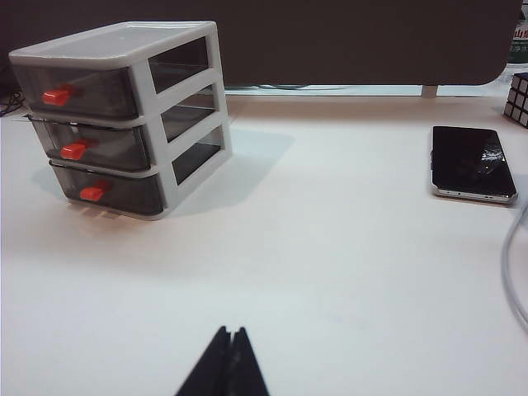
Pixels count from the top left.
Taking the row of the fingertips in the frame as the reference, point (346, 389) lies below it.
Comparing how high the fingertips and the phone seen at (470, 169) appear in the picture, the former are lower.
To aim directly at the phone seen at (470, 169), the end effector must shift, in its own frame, down.
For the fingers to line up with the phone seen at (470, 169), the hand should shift 22.1 cm to the right.
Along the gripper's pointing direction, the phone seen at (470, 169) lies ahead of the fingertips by 30.6 cm.
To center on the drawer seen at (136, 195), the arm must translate left.
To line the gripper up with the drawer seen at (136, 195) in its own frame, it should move 12.0 cm to the left and 10.2 cm down.
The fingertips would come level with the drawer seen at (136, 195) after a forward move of 23.6 cm.
